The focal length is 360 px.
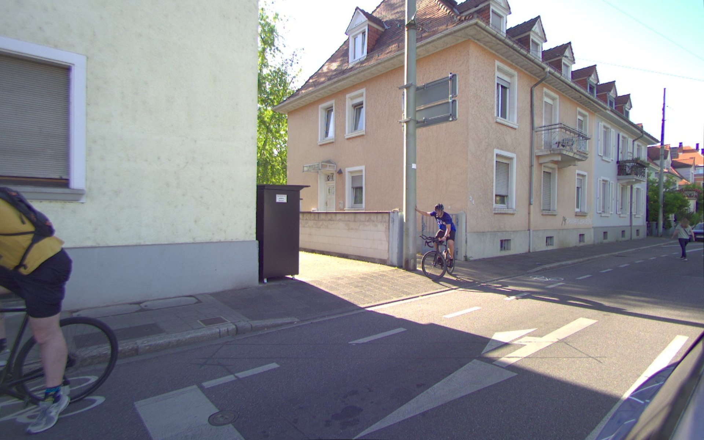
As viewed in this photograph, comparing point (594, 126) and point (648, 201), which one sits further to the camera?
point (648, 201)

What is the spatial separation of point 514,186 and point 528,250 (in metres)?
2.69

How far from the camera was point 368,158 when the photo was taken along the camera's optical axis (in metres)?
15.8

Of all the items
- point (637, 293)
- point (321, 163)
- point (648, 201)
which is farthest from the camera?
point (648, 201)

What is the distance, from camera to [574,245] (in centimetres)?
1769

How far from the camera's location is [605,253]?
15.0m

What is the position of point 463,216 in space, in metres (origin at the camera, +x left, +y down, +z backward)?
(-3.84, 0.03, -12.00)

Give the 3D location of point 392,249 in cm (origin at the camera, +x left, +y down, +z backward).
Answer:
(-124, 89, -1004)

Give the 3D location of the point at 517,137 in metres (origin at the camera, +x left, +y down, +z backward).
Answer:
(-6.67, -2.94, -14.25)

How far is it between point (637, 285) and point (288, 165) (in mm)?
16708

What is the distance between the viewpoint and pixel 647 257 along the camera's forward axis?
47.1 ft

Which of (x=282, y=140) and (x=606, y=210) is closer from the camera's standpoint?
(x=606, y=210)

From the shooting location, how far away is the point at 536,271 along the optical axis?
10.4 m

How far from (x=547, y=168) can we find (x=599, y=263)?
18.8 ft

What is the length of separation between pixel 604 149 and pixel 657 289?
53.8ft

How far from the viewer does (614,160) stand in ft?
73.8

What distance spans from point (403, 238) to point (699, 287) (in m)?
6.55

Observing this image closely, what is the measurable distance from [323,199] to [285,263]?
1107 cm

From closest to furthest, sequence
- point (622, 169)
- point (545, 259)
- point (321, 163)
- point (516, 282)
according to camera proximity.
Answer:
1. point (516, 282)
2. point (545, 259)
3. point (321, 163)
4. point (622, 169)

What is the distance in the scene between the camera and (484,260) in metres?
11.8

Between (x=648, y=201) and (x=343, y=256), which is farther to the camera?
(x=648, y=201)

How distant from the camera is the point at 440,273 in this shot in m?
9.04

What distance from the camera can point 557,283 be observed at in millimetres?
8453
